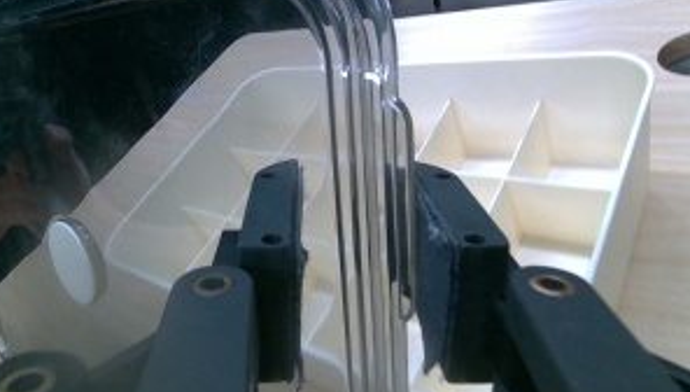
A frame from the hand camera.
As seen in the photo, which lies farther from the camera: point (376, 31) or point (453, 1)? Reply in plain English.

The more distant is point (453, 1).

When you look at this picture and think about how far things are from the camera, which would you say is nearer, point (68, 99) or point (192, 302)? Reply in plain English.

Closer: point (192, 302)

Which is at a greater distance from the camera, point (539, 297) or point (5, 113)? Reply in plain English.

Point (5, 113) is farther.

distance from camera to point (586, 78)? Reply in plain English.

I'd estimate 27.5 cm.

